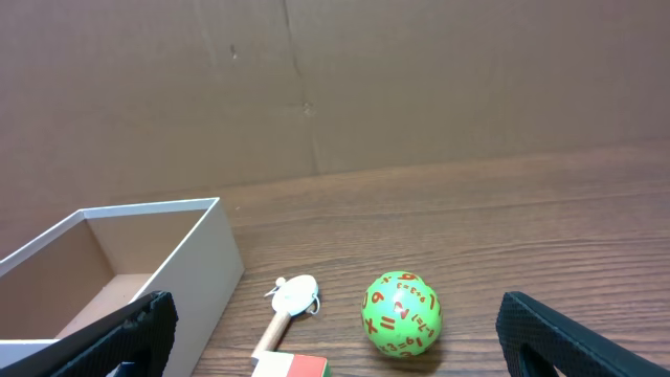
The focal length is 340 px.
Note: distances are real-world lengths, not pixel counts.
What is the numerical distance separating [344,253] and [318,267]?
0.038 meters

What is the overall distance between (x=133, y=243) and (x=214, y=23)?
35.8 cm

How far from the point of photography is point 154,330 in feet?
0.279

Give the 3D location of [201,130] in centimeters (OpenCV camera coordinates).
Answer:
(-24.1, -10.5, 62.5)

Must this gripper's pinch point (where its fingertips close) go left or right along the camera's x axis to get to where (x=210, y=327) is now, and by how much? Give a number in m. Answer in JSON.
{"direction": "left", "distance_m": 0.119}

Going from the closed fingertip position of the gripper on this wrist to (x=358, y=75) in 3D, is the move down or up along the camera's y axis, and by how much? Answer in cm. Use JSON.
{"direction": "up", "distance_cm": 21.9}

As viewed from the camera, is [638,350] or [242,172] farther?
[242,172]

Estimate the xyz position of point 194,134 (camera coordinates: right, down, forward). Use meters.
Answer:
(-0.256, -0.098, 0.630)

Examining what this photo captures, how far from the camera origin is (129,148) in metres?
0.652

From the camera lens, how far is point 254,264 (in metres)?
0.429

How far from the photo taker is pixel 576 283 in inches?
12.62

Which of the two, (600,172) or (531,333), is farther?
(600,172)

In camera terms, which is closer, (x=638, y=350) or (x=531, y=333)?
(x=531, y=333)

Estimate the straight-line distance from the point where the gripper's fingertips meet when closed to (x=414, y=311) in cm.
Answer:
17.9

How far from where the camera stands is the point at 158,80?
58.8 cm

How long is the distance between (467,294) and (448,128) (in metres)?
0.340

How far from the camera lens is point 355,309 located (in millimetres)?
337

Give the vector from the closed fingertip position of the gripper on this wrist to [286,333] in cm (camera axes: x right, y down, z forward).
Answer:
(-4.3, 10.5, 22.9)

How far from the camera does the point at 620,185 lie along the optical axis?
0.456 metres

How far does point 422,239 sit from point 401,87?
27.2 cm

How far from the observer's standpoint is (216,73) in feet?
1.891

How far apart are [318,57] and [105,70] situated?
37.6 centimetres

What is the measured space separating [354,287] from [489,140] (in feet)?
1.281

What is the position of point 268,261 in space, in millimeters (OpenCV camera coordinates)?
(-80, 94, 429)

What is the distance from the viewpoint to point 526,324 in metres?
0.081

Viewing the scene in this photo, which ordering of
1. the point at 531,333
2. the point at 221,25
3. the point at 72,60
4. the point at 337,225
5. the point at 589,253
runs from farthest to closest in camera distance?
the point at 72,60
the point at 221,25
the point at 337,225
the point at 589,253
the point at 531,333

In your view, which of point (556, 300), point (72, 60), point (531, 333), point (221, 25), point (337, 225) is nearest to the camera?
point (531, 333)
